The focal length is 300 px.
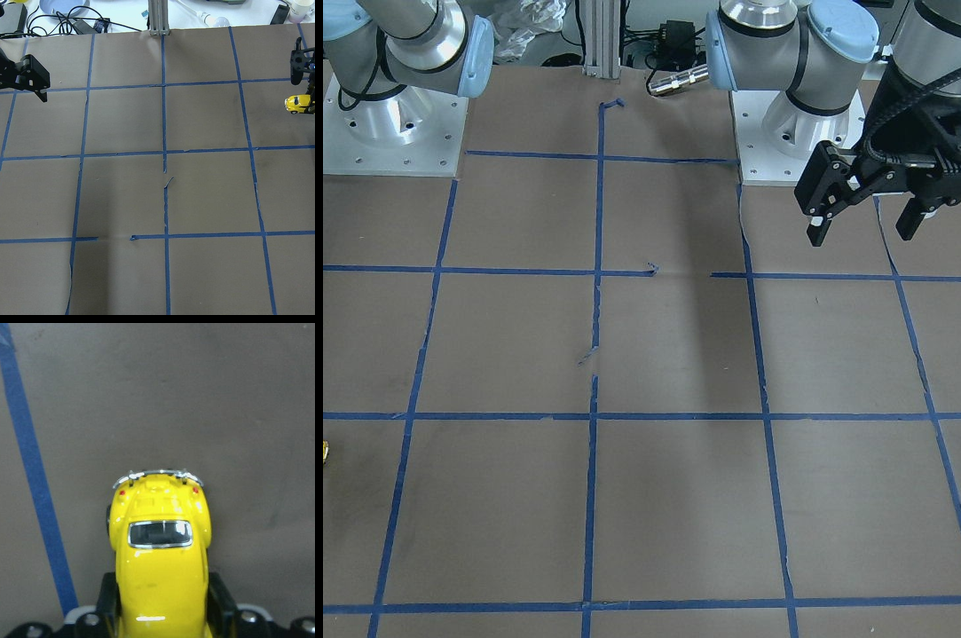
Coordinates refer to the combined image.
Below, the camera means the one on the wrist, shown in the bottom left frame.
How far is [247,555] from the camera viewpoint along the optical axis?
15.9 cm

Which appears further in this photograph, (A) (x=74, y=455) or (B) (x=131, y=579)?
(A) (x=74, y=455)

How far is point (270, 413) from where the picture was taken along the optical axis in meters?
0.145

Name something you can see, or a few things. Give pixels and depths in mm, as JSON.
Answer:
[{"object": "car", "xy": [162, 552], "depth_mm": 129}]

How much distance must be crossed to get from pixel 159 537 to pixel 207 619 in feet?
0.152

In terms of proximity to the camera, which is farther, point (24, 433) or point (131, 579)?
point (24, 433)

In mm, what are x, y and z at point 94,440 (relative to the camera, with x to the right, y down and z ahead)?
(-31, -20, 150)

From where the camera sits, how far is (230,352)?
0.460 feet

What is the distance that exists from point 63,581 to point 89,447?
7.6 cm

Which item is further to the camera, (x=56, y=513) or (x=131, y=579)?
(x=56, y=513)

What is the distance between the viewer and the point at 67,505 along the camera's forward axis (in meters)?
0.157

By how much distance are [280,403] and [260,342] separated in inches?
1.14

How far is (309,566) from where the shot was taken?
159 millimetres

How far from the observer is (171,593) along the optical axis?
5.02 inches

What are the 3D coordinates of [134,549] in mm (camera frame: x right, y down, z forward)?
(-10, 29, 130)

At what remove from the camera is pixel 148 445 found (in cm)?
14.9

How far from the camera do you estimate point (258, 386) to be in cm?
14.3

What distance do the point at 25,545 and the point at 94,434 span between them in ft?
0.237
